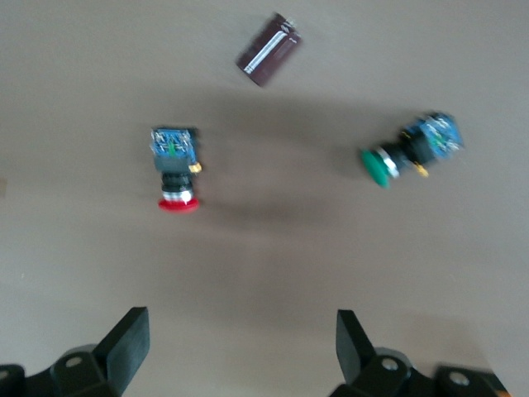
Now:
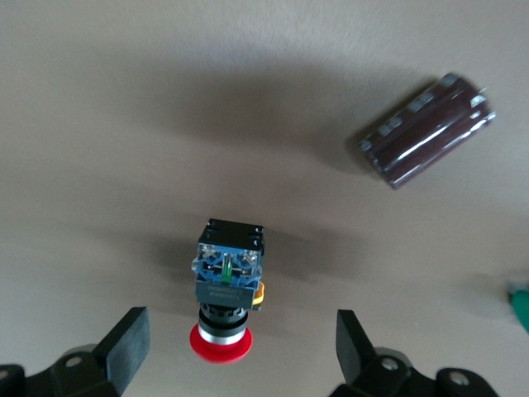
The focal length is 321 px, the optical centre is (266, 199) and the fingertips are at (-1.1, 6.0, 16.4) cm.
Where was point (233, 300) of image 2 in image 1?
[177, 167]
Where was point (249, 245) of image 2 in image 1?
[182, 129]
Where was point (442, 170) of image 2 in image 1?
[289, 77]
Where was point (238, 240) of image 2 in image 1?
[176, 130]
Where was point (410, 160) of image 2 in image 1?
[259, 65]
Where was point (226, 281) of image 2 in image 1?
[172, 156]
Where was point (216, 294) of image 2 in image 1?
[168, 165]
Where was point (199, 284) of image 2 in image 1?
[156, 159]
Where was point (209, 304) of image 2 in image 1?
[164, 173]
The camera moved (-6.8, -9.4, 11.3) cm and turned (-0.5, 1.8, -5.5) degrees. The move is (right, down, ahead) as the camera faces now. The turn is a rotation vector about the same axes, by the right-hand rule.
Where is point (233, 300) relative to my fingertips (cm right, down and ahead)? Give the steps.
In image 1: (177, 167)
Lens distortion: small
With the camera's turn undone = (177, 167) rotated by (0.5, -1.8, 5.5) degrees = (170, 155)
Disparity in y = 155 − 300 = -145 px
Pixels from centre = 155 − 199 = -44 px
Depth = (focal length × move down − pixels from centre × move ahead) ÷ disparity = (321 × (-9.4) − (-44) × 11.3) ÷ (-145) = (-3017.4 − (-497.2)) ÷ (-145) = -2520.2 ÷ (-145) = 17.4 cm
Right of the camera = (x − centre x) × depth ÷ focal length = (233 − 266) × 17.4 ÷ 321 = -1.8 cm
Down from the camera = (y − centre y) × depth ÷ focal length = (300 − 199) × 17.4 ÷ 321 = 5.5 cm
Offset = (right, down, depth) − fingertips = (-1.8, 5.5, 17.4) − (-1.1, 6.0, 16.4) = (-0.7, -0.5, 1.0) cm
Between the fingers? maybe
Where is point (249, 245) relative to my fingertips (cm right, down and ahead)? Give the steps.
In image 1: (182, 129)
Lens distortion: small
With the camera's turn undone = (182, 129) rotated by (0.5, -1.8, 5.5) degrees = (178, 117)
Disparity in y = 117 − 245 = -128 px
Pixels from centre = 117 − 199 = -82 px
Depth = (focal length × move down − pixels from centre × move ahead) ÷ disparity = (321 × (-9.4) − (-82) × 11.3) ÷ (-128) = (-3017.4 − (-926.6)) ÷ (-128) = -2090.8 ÷ (-128) = 16.3 cm
Right of the camera = (x − centre x) × depth ÷ focal length = (249 − 266) × 16.3 ÷ 321 = -0.9 cm
Down from the camera = (y − centre y) × depth ÷ focal length = (245 − 199) × 16.3 ÷ 321 = 2.3 cm
Offset = (right, down, depth) − fingertips = (-0.9, 2.3, 16.3) − (-1.1, 6.0, 16.4) = (0.2, -3.7, -0.1) cm
Between the fingers? no
